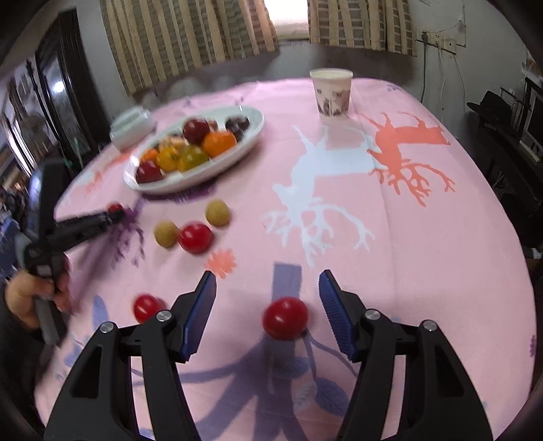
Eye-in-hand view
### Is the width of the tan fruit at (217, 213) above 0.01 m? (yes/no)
Yes

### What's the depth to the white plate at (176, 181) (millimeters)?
Depth: 226 mm.

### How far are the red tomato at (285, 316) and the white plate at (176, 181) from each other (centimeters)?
They're about 19.1 cm apart.

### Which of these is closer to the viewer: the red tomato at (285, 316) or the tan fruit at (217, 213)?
The closer one is the red tomato.

